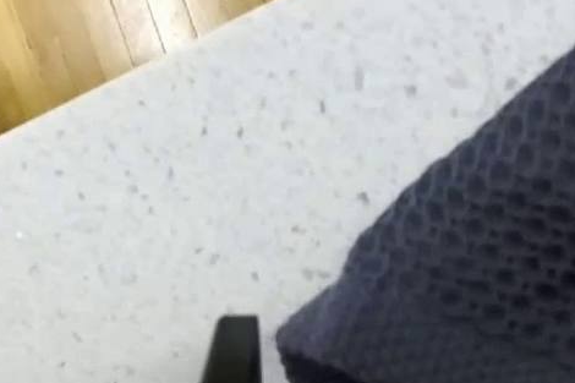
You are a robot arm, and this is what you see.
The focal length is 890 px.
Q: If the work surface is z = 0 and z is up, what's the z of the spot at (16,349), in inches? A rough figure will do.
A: 0
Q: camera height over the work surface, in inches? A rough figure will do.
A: 7
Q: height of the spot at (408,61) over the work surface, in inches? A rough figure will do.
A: 0
